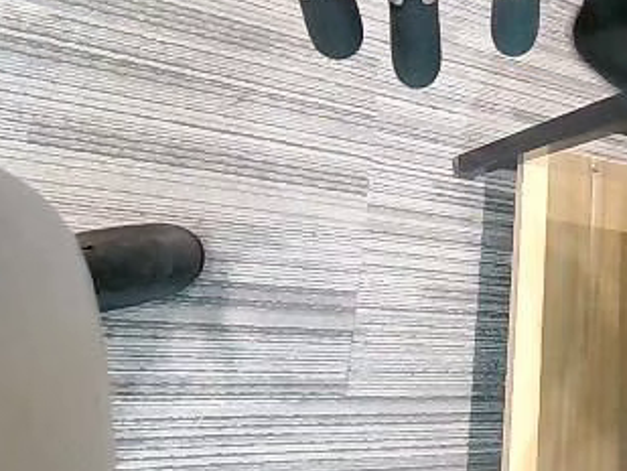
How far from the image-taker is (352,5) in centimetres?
15.2

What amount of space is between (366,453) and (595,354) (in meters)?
0.242

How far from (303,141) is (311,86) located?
57mm

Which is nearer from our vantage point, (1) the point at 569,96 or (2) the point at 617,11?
(2) the point at 617,11

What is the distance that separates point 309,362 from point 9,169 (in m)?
0.297

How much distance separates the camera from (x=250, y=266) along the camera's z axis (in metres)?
0.590

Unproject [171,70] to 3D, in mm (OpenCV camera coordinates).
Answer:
(-125, -151, 575)

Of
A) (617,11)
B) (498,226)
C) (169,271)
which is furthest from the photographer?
(498,226)

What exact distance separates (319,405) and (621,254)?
0.336 meters

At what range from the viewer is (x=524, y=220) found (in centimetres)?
56.9

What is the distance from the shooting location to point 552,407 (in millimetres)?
560

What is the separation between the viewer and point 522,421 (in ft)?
1.826

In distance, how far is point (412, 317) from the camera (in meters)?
0.638

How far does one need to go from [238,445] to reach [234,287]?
0.136m

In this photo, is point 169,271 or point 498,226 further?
point 498,226

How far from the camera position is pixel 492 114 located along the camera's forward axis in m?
0.683

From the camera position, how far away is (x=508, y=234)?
0.678 meters

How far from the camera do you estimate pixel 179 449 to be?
0.565 meters

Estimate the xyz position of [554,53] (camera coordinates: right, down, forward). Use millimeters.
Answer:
(305, -230, 718)

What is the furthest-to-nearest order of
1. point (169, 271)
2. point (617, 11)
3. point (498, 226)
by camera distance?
point (498, 226), point (169, 271), point (617, 11)

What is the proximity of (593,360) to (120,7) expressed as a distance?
0.547m

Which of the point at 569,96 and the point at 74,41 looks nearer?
the point at 74,41

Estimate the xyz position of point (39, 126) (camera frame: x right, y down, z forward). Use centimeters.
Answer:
(-21.7, -9.1, 54.4)
